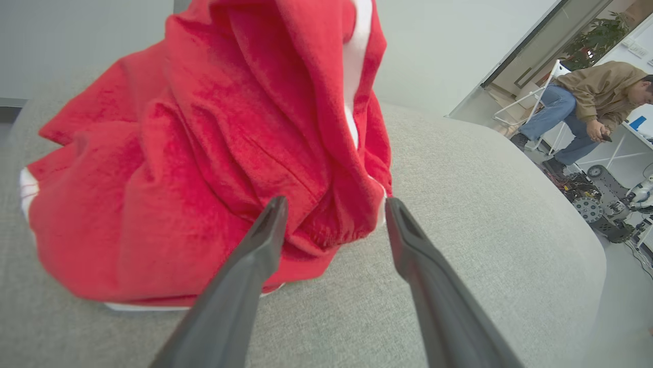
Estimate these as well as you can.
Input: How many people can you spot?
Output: Just one.
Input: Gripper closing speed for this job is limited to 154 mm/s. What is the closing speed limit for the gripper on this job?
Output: 154 mm/s
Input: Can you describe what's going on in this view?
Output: A gripper's two dark fingers reach over a grey surface where a bunched-up red cloth with white edging lies. In the background, a person in a tan jacket and jeans sits leaning forward, with some mechanical equipment on the floor nearby.
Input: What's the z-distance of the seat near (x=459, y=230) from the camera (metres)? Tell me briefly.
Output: About 0.299 m.
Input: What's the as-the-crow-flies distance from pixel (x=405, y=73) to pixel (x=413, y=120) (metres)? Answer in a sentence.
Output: It's about 0.410 m.
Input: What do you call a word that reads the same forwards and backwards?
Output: A palindrome.
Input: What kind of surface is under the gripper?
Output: It is a plain, light grey surface with a rounded edge.
